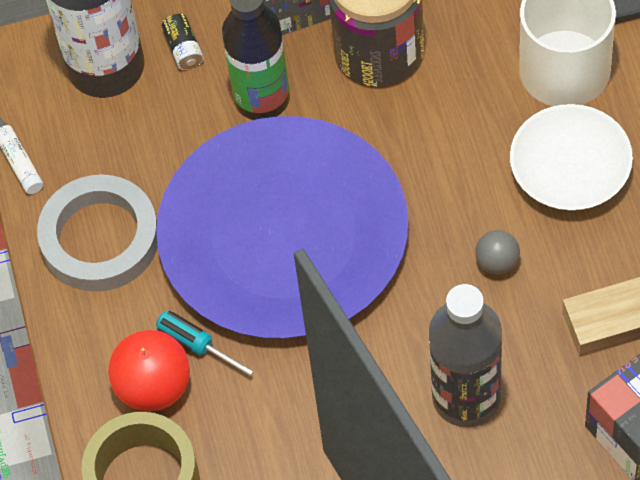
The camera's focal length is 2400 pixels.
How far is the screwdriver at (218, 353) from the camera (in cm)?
220.2
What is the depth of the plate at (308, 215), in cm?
221.8
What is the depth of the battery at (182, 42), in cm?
240.0
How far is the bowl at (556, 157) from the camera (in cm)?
220.2
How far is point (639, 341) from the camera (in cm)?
215.2
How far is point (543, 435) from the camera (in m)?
2.115
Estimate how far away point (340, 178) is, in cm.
224.2
